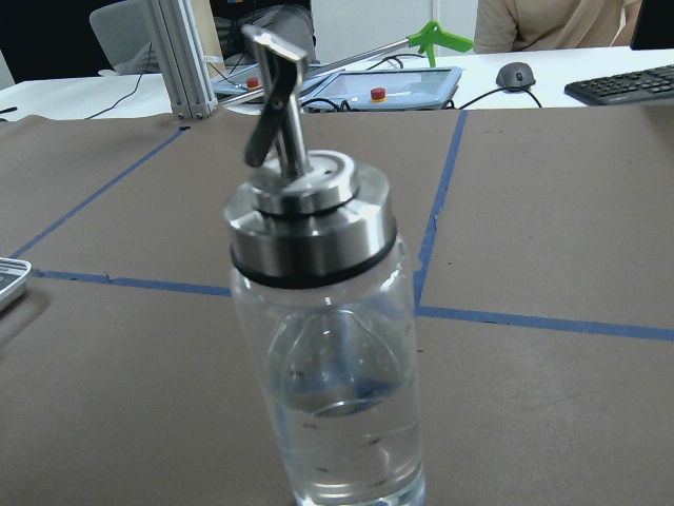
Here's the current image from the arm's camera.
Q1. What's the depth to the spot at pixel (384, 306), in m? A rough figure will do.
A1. Roughly 0.15 m.

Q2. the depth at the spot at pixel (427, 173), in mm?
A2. Roughly 515 mm.

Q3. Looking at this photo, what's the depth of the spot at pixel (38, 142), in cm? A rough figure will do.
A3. Roughly 77 cm.

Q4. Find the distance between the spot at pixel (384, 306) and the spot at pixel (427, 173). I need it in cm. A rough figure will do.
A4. Roughly 38 cm.

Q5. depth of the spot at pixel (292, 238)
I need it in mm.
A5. Roughly 130 mm.

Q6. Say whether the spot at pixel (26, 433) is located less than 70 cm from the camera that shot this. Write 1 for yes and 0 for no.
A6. 1

